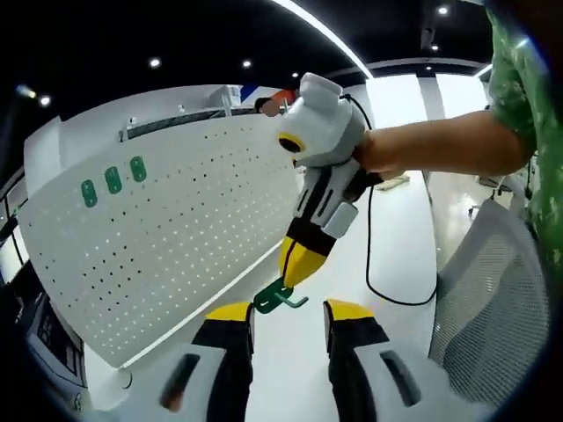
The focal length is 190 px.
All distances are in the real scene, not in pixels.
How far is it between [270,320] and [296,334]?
0.199 ft

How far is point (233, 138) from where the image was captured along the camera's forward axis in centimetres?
39.2

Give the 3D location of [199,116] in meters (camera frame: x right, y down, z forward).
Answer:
(-1.253, -1.429, 2.203)

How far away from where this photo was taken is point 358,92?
183.78 inches

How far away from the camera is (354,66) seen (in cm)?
352.1

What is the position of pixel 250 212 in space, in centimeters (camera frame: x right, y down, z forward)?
(-8.8, -0.8, 45.1)

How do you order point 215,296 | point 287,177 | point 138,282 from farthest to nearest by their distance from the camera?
1. point 287,177
2. point 215,296
3. point 138,282

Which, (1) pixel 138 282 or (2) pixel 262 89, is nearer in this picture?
(1) pixel 138 282

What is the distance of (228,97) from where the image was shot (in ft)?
7.791

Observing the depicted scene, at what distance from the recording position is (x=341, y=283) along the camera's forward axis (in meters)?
0.338

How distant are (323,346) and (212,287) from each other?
0.873ft

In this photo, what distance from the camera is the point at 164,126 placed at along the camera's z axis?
190.4 cm

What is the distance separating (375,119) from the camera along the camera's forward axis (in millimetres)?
4737

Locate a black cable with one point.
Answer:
[368,260]

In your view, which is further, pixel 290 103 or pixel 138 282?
pixel 290 103

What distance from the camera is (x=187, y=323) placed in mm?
306

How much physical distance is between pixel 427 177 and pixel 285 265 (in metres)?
0.973

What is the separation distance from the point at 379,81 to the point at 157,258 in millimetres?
6455
